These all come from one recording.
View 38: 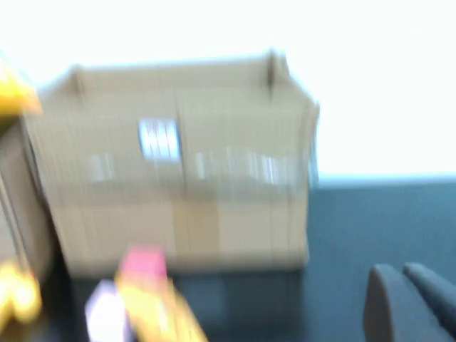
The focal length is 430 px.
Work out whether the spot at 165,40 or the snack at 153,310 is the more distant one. spot at 165,40
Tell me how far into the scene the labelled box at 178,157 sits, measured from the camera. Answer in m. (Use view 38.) 0.435
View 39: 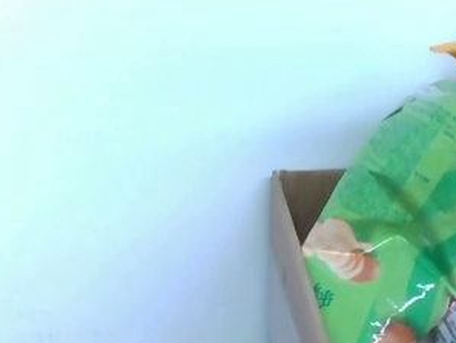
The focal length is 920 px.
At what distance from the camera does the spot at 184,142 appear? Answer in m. 0.578
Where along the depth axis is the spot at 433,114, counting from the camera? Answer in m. 0.466
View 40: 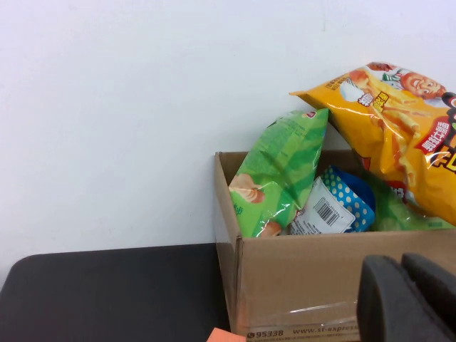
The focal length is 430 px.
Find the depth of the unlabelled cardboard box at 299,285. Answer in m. 0.442
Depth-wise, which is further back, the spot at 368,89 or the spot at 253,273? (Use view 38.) spot at 368,89
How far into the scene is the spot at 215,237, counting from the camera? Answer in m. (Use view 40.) 0.634
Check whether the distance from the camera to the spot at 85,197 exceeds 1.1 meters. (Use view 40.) No.
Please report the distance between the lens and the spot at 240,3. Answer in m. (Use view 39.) 0.540
